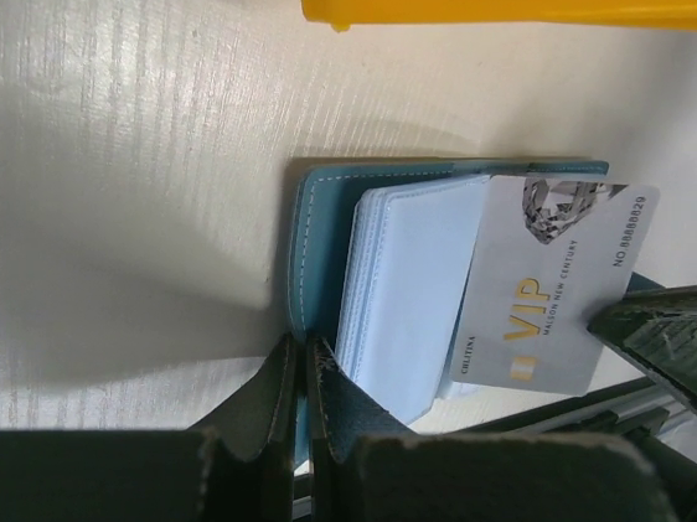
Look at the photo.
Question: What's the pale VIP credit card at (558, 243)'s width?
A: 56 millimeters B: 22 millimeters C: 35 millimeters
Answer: A

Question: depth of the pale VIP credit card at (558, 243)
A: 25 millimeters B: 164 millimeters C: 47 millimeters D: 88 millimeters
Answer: B

